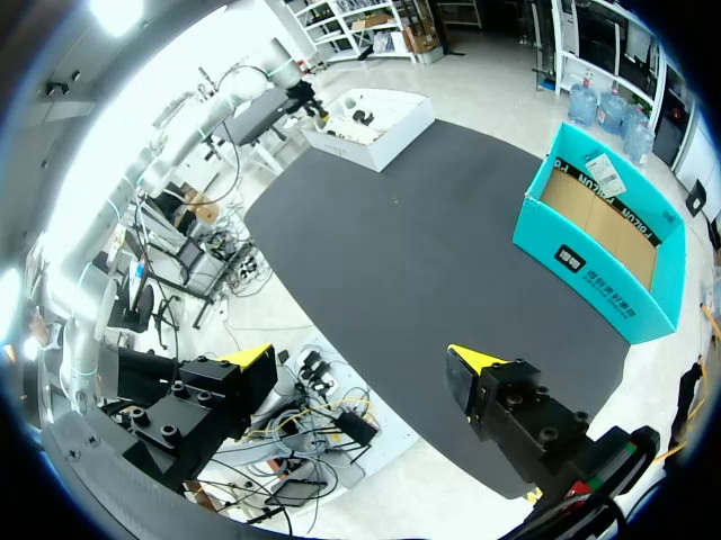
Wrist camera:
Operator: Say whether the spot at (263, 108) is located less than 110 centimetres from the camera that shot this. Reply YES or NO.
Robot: NO
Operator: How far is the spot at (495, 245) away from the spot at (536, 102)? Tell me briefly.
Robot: The distance of the spot at (495, 245) from the spot at (536, 102) is about 2364 millimetres.
